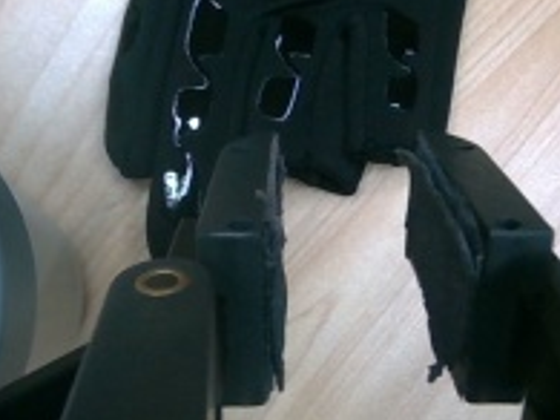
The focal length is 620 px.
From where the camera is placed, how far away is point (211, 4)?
17.3 centimetres

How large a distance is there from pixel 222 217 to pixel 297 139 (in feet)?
0.291

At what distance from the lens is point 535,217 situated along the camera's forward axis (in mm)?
79

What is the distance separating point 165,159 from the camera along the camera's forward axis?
17.0 centimetres

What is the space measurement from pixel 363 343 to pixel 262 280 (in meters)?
0.103

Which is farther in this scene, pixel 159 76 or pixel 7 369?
pixel 159 76

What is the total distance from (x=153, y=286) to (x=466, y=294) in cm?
4.0

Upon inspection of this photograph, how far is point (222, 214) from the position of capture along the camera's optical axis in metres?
0.086

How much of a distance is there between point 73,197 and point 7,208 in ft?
0.264

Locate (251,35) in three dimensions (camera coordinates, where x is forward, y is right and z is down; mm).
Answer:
(172, -8, -48)

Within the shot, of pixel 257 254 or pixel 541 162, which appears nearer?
pixel 257 254

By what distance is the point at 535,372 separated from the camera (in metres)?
0.079

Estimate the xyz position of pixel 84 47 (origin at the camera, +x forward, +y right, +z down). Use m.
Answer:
(0.182, -0.057, -0.047)

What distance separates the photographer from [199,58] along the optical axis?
17.0 centimetres

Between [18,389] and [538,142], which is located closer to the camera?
[18,389]

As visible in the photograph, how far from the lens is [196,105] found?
0.553 feet

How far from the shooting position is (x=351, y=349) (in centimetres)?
17.8

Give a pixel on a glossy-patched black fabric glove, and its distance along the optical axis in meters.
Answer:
[308, 10], 0.176 meters
